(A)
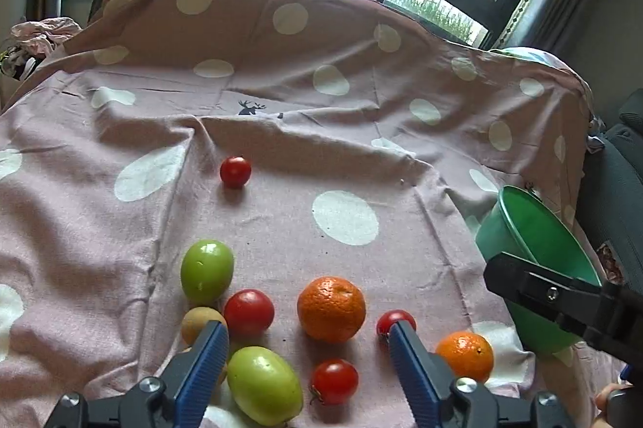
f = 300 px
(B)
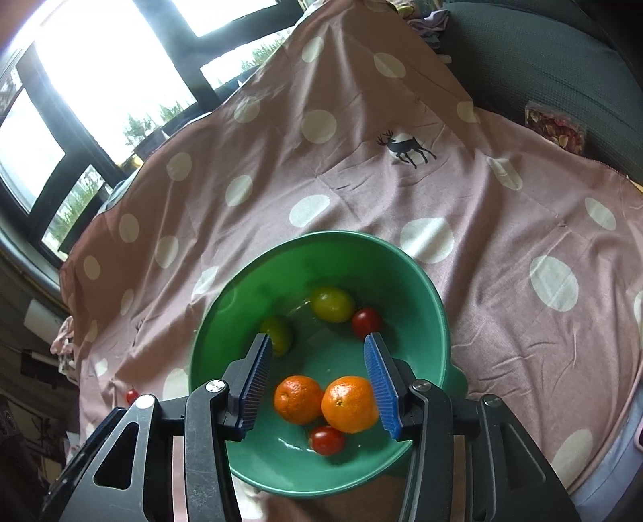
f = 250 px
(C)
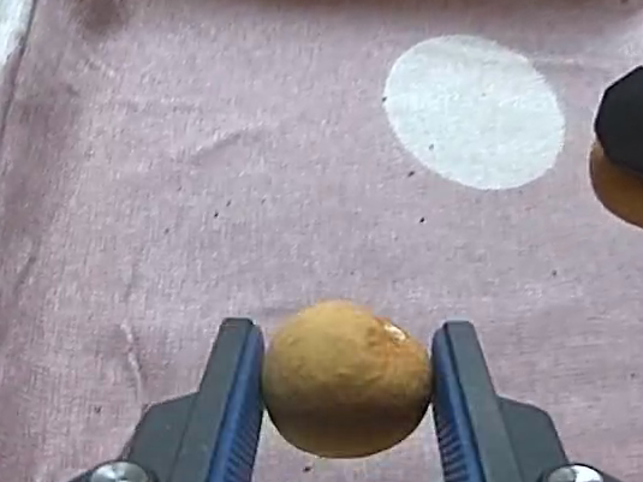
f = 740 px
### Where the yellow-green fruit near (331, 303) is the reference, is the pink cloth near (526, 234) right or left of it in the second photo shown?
Right.

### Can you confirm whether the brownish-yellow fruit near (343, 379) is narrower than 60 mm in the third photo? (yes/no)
Yes.

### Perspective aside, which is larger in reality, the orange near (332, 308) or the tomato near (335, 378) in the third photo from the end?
The orange.

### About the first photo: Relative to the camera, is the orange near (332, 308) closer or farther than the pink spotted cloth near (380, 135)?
Closer.

